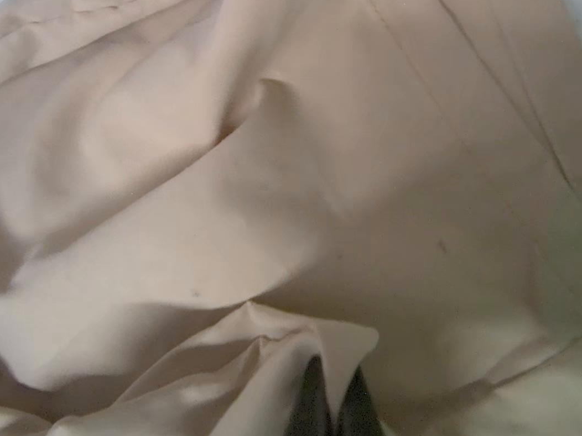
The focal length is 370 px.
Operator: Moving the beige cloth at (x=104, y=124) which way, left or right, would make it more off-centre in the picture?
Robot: left
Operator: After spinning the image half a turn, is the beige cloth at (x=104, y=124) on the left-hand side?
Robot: no
